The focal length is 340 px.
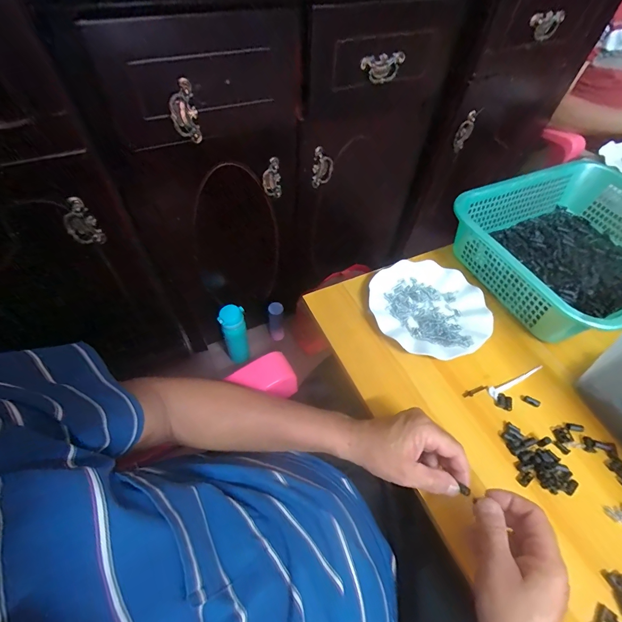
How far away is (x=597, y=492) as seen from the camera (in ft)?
1.32

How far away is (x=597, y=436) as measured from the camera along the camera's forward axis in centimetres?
43.7

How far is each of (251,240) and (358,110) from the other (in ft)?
1.16

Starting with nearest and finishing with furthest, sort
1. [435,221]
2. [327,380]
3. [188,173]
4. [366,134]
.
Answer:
[327,380] → [188,173] → [366,134] → [435,221]

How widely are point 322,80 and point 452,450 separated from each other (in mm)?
630

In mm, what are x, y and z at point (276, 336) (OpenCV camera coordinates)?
(-108, 78, 1044)

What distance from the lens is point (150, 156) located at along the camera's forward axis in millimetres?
550

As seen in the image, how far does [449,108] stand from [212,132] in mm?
528

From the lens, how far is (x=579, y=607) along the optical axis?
34.2 centimetres

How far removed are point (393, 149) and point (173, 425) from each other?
77.1cm

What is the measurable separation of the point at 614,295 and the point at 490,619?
1.740 ft

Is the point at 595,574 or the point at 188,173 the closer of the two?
the point at 595,574

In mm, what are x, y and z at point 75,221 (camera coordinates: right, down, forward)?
(-349, -132, 501)

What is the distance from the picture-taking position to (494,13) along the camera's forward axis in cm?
60.5

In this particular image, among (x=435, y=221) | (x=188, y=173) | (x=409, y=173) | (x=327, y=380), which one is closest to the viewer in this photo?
(x=327, y=380)

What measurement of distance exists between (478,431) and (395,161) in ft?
2.20

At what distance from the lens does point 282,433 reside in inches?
14.94

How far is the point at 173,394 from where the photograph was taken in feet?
1.21

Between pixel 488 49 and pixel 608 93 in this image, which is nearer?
pixel 488 49

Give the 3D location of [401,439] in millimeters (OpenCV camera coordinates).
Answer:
(94, 133, 351)

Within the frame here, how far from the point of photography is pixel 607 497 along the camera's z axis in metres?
0.40

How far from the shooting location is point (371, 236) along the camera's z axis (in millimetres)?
1009

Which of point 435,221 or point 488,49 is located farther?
point 435,221
